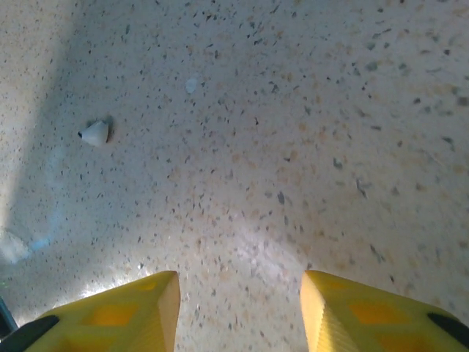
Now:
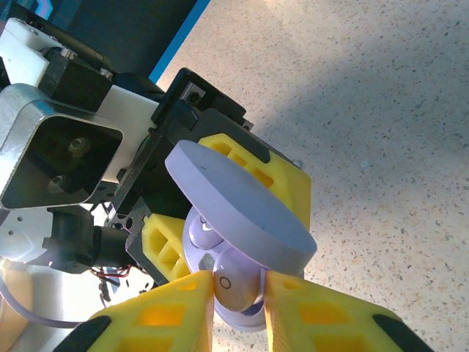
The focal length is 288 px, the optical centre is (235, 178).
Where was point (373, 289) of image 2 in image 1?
[262, 322]
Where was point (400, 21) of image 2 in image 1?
out of view
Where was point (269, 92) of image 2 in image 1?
[47, 15]
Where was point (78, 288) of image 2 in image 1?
out of view
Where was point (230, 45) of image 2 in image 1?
out of view
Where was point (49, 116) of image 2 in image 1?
out of view
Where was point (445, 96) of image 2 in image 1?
out of view
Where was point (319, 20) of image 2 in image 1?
out of view
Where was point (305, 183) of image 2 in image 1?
moved
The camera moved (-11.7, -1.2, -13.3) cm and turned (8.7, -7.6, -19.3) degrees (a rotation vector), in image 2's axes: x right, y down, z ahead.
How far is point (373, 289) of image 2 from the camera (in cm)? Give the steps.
In image 1: (262, 322)
Lens distortion: small
Without the rotation = (262, 322) rotated by (-8.7, 7.6, 19.3) degrees = (242, 391)
Parallax in x = 242 - 373 = -131 px
Pixels from centre = 242 - 235 = 7 px
Depth = (focal length × move right - pixels from centre × move ahead) / parallax = (288 × (-11.7) - 7 × (-13.3)) / (-131) = (-3369.6 - (-93.1)) / (-131) = -3276.5 / (-131) = 25.0 cm
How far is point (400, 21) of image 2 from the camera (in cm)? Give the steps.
In image 1: out of view, so can't triangulate
Depth by eye ≈ 30.0 cm
